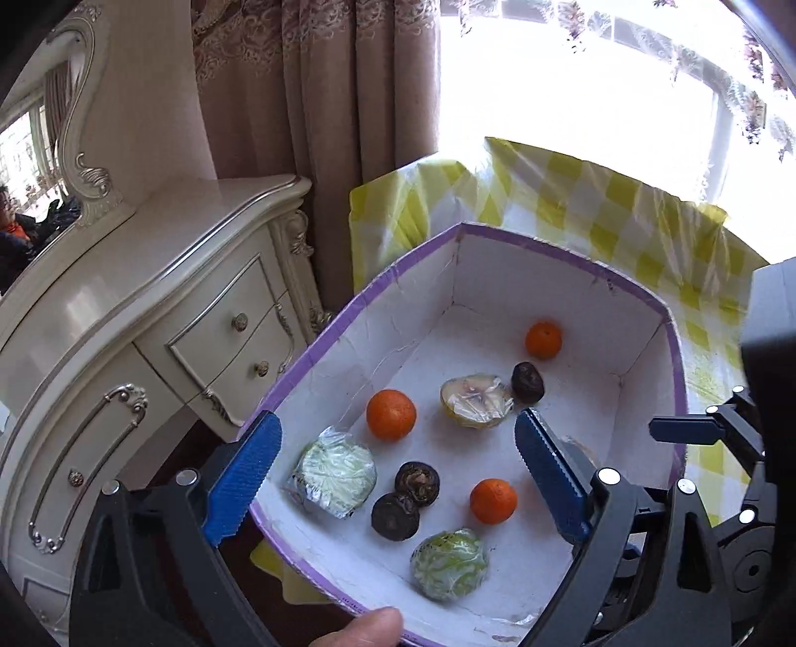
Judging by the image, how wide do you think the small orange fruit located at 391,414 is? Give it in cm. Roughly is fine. 4
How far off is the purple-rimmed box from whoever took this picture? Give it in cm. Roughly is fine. 38
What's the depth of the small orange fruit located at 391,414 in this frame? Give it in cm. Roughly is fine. 25
